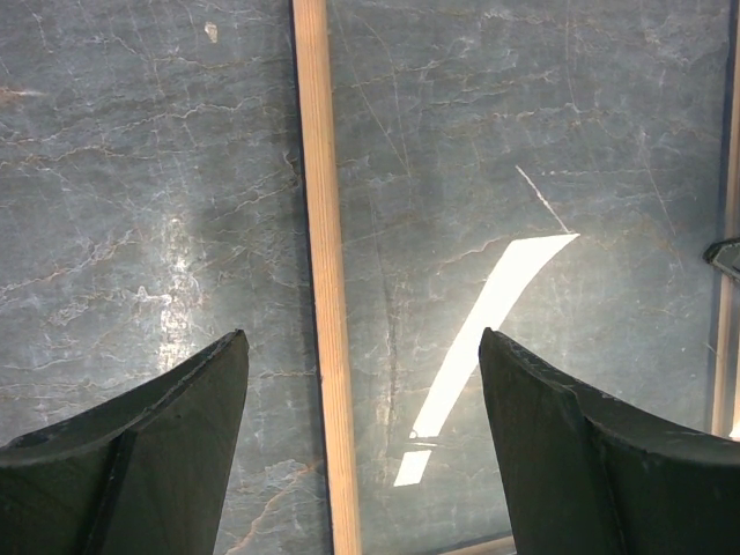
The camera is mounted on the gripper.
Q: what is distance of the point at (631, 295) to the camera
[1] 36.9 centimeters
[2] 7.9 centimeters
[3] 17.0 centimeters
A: 1
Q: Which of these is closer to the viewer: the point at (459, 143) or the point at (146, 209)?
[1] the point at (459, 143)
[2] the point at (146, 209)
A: 2
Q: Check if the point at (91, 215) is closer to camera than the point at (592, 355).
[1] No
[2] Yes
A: 2
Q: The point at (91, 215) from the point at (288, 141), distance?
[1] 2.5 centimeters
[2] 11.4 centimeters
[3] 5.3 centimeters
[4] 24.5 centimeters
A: 2
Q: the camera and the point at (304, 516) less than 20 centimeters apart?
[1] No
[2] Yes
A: 1
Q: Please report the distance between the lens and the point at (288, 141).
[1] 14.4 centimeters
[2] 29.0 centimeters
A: 2
